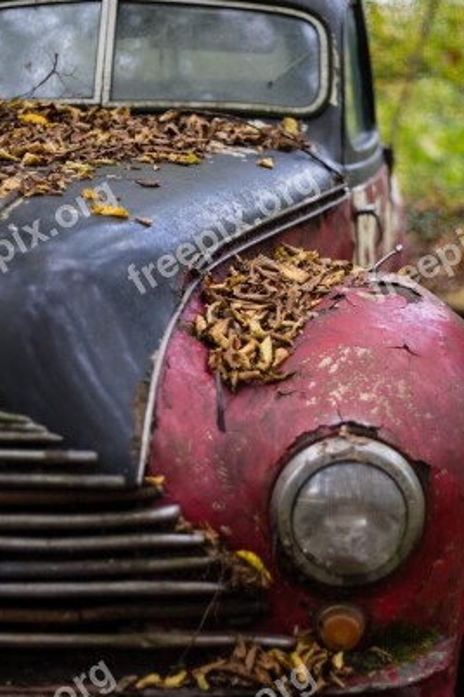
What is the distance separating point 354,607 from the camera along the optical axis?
2324mm

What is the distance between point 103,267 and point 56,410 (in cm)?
39

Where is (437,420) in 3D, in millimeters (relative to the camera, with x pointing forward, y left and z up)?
(2411, -448, -157)

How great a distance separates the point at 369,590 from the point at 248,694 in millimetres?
324

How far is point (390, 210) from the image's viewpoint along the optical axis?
5400 millimetres

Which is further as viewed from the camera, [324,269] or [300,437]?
[324,269]

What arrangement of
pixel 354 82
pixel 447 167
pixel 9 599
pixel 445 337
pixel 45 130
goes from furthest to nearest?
pixel 447 167, pixel 354 82, pixel 45 130, pixel 445 337, pixel 9 599

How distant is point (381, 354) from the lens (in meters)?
2.55

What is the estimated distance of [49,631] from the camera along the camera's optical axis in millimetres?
2318

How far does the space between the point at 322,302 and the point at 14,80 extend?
1768mm

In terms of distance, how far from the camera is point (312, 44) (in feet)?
13.8

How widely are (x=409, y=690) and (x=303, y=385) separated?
2.26 ft

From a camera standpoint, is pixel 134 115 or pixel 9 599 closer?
pixel 9 599

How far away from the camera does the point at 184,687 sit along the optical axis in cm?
229

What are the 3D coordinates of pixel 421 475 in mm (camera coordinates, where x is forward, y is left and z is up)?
(2330, -399, -267)

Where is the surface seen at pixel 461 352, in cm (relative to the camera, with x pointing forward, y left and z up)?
(272, -57, -1)

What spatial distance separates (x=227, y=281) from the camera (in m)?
2.94

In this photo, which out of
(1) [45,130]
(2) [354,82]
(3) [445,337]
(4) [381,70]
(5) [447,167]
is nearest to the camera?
(3) [445,337]

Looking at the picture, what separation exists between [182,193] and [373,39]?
1112cm

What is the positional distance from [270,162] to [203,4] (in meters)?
0.96

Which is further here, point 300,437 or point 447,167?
point 447,167

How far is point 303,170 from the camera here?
12.2 ft

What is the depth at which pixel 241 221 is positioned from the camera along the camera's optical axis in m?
3.16
